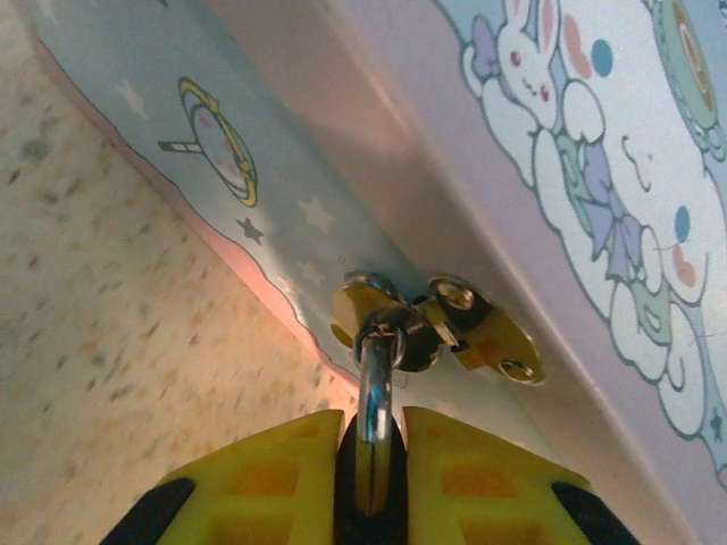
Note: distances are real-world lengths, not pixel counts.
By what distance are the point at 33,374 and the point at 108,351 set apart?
0.013m

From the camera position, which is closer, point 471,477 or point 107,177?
point 471,477

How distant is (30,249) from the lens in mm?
83

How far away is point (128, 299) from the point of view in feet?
0.302

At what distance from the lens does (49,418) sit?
0.269 ft

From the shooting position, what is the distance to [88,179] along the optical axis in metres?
0.090

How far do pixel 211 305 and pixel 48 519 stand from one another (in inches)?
1.93

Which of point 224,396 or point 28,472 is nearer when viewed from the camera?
point 28,472

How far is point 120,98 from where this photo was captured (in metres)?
0.078

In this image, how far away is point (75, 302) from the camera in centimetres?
8.7

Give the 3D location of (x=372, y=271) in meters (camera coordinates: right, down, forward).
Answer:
(0.001, 0.000, 0.069)

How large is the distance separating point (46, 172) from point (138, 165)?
0.017 meters

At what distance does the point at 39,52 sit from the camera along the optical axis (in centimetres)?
8.5

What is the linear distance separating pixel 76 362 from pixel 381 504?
64 mm

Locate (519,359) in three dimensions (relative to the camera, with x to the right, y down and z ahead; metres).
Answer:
(0.021, 0.012, 0.061)

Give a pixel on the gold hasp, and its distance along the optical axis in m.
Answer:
(491, 338), 0.061 m

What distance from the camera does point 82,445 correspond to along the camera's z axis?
0.277ft
